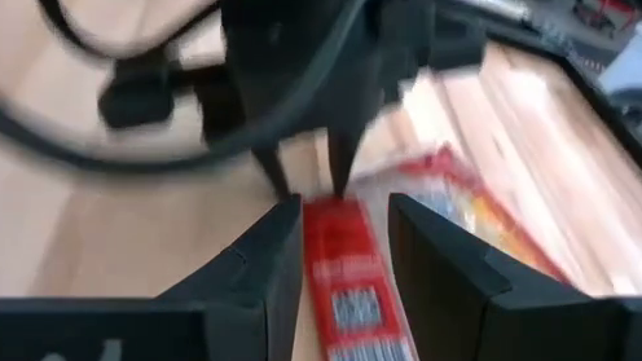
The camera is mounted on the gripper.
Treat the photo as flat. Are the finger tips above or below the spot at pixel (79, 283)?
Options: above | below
above
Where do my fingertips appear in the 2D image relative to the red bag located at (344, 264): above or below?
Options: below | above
above
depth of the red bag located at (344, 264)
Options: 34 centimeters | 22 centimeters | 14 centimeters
22 centimeters
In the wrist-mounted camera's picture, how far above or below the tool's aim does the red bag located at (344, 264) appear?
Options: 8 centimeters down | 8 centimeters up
8 centimeters down
